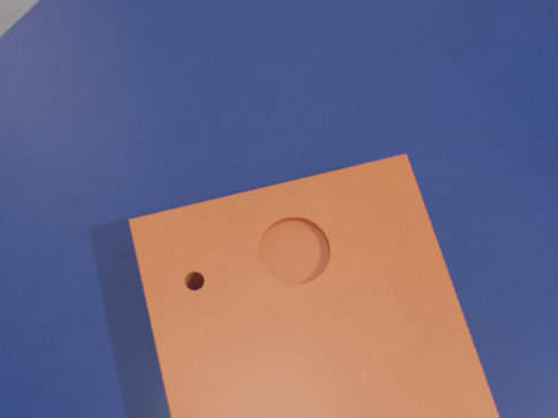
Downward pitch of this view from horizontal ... 70°
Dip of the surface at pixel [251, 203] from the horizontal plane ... 0°
